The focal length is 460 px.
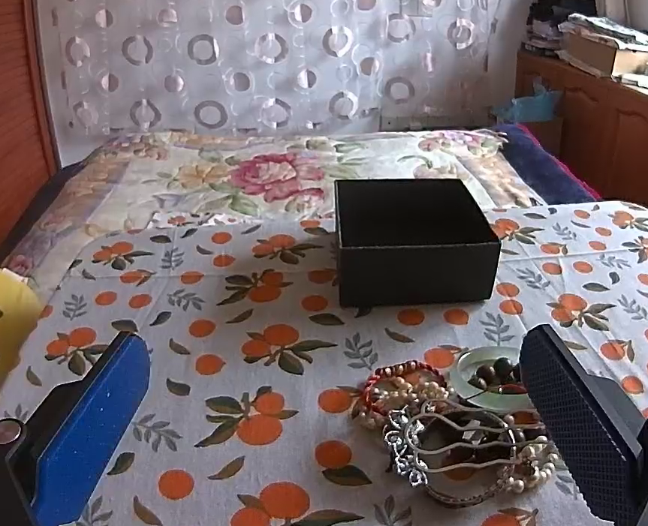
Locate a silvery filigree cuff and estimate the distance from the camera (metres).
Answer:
[450,447], 0.234 metres

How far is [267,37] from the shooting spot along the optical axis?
6.439ft

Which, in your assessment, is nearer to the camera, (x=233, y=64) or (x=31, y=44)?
(x=31, y=44)

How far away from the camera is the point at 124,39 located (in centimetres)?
186.5

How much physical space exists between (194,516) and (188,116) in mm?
2165

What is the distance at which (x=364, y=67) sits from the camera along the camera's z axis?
2.100m

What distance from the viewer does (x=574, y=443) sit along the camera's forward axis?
3.17 inches

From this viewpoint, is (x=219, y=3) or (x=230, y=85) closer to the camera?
(x=219, y=3)

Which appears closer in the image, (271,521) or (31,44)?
(271,521)

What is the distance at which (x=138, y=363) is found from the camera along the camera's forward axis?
0.108 meters

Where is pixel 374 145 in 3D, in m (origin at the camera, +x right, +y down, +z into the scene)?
(0.160, -0.371, 1.431)

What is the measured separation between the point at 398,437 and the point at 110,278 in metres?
0.302

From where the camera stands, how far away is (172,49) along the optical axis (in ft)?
6.338

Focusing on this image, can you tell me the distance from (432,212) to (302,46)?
1.846 meters

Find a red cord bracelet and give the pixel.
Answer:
(397, 373)

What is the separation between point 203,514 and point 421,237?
0.318 metres

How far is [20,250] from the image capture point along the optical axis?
82.2 cm

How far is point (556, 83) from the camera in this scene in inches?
72.76

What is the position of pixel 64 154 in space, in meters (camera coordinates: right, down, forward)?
(-1.370, -0.531, 2.107)
